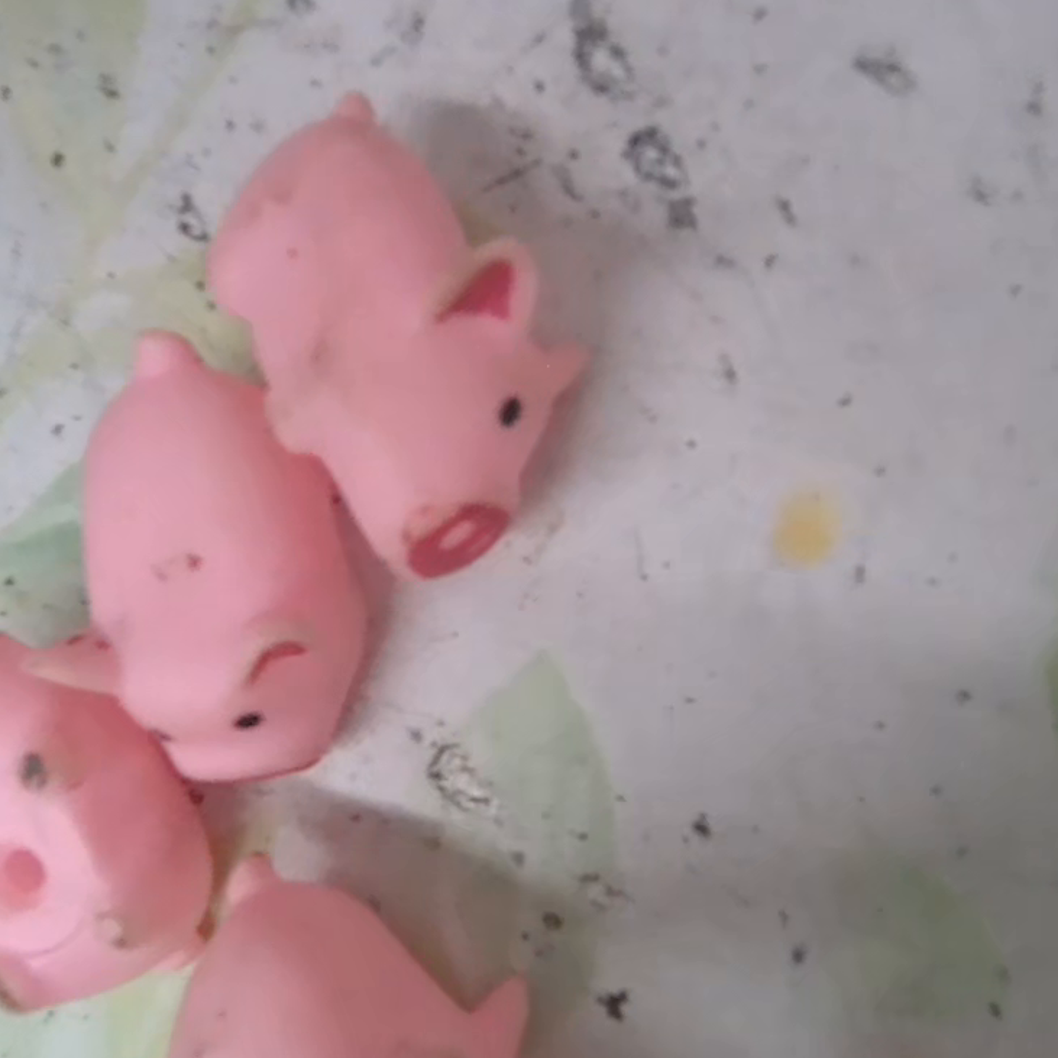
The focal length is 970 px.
Q1. Determine the physical width of the pink pig @ (417, 384). Roughly is fine.
A1. 4 cm

